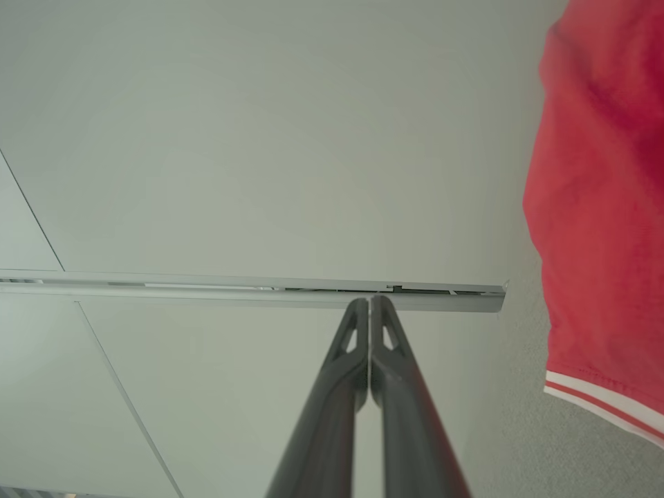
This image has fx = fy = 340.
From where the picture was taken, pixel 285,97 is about 0.66 m away.
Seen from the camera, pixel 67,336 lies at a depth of 1.05 m.
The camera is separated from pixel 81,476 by 1.16 m.
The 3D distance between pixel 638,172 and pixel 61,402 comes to 1.44 m.
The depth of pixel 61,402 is 1.08 m.
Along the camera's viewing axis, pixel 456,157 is 0.64 m out.
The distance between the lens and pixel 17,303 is 1.03 m.
